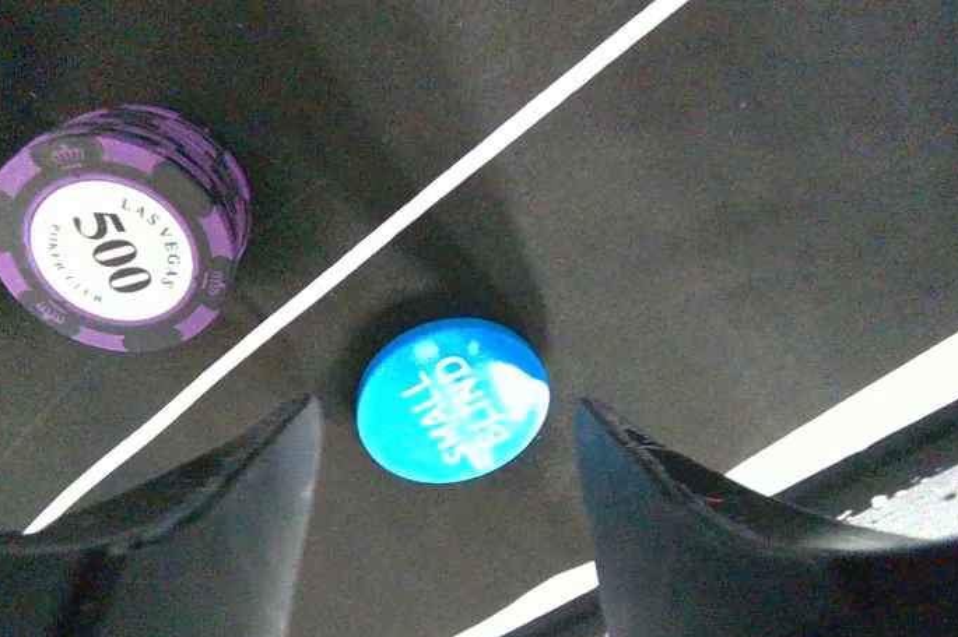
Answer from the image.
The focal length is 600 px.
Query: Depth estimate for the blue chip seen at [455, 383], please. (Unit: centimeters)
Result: 15.2cm
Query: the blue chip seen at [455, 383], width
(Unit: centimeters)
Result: 5.0cm
